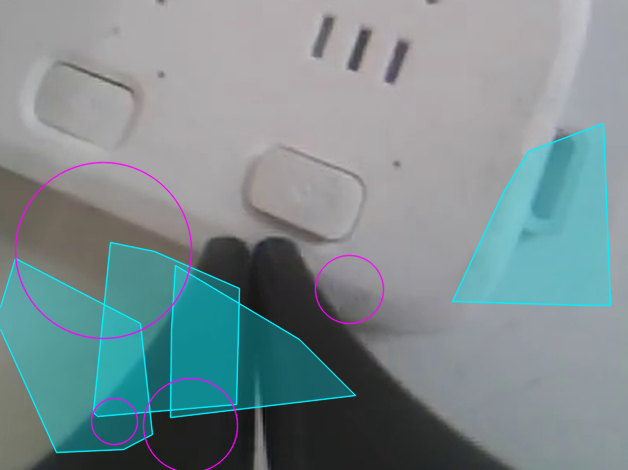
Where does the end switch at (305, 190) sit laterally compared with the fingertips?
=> right: 0.011 m
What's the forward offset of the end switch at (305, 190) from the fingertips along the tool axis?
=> 0.007 m
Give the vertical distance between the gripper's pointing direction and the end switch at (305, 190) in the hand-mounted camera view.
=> up: 0.020 m
